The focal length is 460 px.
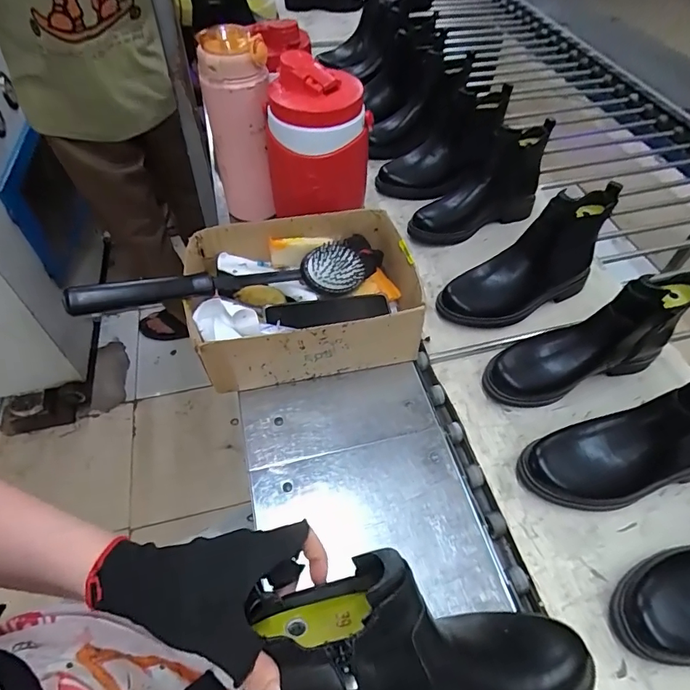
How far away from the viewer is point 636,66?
153.4 centimetres

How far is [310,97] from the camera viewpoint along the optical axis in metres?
0.577

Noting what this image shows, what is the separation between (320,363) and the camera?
1.855 ft

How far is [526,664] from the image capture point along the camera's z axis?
0.349 metres

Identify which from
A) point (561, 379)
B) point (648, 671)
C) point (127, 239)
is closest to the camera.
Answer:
point (648, 671)

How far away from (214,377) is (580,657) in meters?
0.439

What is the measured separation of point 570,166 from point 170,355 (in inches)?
48.42

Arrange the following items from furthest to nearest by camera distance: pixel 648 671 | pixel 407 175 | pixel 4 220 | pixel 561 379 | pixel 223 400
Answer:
pixel 223 400
pixel 4 220
pixel 407 175
pixel 561 379
pixel 648 671

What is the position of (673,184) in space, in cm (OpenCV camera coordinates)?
(65.3, -31.9, 91.2)

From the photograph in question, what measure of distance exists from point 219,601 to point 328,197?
503 mm

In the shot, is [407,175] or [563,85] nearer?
[407,175]

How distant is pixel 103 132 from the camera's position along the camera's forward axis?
0.976m

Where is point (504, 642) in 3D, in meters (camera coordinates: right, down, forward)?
(0.125, 0.232, 0.358)

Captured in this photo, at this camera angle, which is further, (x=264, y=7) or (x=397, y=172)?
(x=264, y=7)

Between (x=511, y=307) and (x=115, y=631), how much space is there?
598mm

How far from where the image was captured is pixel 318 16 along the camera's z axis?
51.99 inches

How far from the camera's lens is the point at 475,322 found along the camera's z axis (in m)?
0.672

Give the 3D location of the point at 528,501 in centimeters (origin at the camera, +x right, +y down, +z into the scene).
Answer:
(21.0, 17.9, 52.6)

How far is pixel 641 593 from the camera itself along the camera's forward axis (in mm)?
442

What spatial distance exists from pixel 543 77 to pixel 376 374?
1.011 meters

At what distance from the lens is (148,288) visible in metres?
0.515

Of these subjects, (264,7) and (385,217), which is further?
(264,7)

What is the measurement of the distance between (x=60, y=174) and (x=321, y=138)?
0.856 meters
